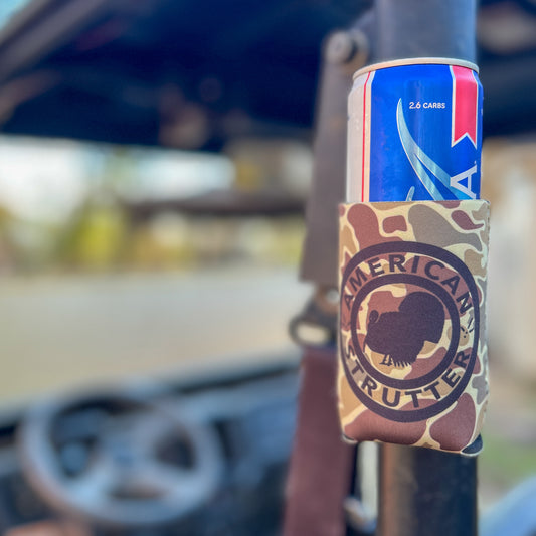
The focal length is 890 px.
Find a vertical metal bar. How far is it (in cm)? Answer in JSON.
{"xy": [426, 493], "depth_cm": 44.2}
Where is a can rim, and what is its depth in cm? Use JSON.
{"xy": [417, 63], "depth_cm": 39.9}
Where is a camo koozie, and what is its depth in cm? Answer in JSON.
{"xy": [412, 323], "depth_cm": 39.9}
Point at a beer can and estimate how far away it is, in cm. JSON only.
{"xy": [414, 132], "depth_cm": 39.9}
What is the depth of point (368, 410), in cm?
40.8
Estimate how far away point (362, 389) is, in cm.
41.0
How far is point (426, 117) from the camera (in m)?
0.399
